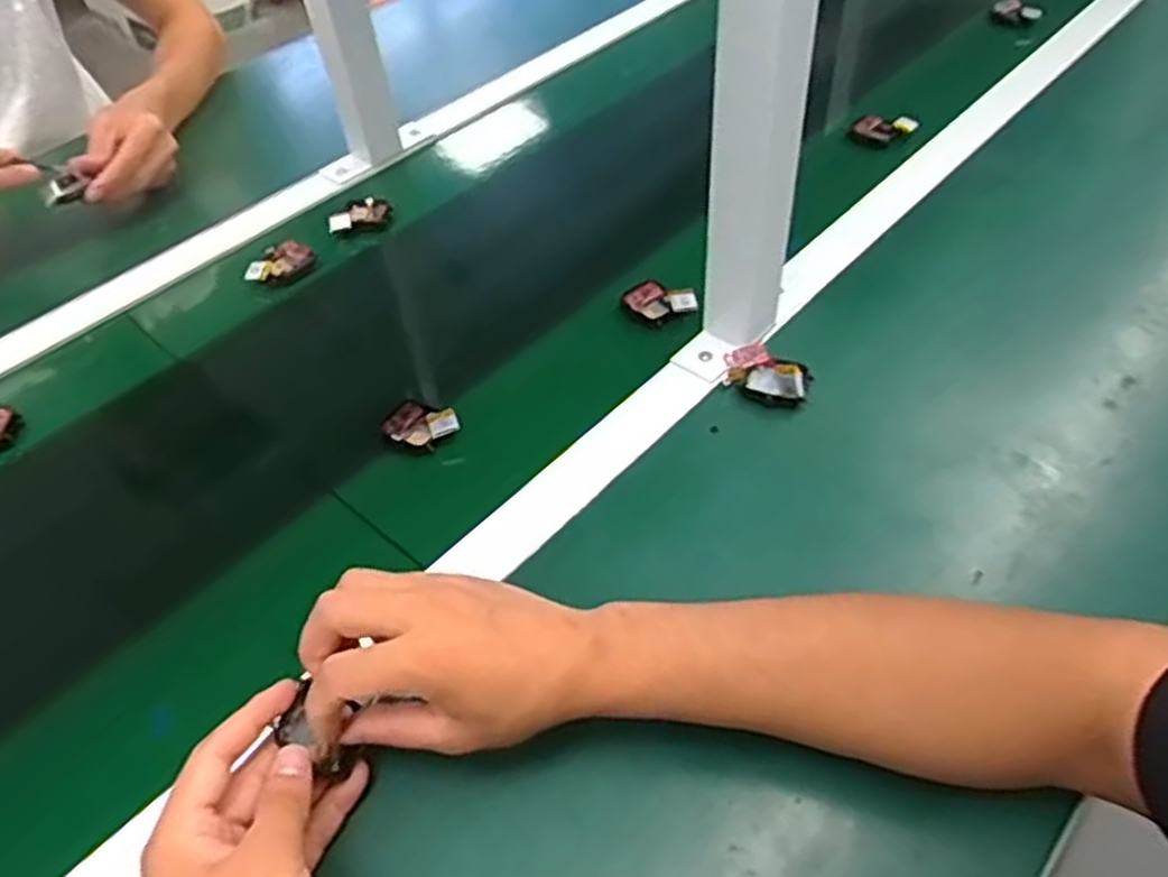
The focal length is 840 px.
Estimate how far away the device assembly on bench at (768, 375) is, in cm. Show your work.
Endpoints: (725, 357), (806, 399)
Real size ≈ 6.4 cm
Apparent size = √((806 − 725)² + (399 − 357)²) = 91 px
Distance from the camera = focal length × real size ÷ apparent size = 840 × 6.4 ÷ 91 = 59.1 cm
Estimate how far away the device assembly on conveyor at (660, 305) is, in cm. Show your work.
Endpoints: (624, 294), (697, 311)
Real size ≈ 5.9 cm
Apparent size = √((697 − 624)² + (311 − 294)²) = 75 px
Distance from the camera = focal length × real size ÷ apparent size = 840 × 5.9 ÷ 75 = 66.1 cm
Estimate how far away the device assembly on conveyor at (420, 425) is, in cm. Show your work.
Endpoints: (386, 418), (455, 434)
Real size ≈ 4.9 cm
Apparent size = √((455 − 386)² + (434 − 418)²) = 71 px
Distance from the camera = focal length × real size ÷ apparent size = 840 × 4.9 ÷ 71 = 58.0 cm
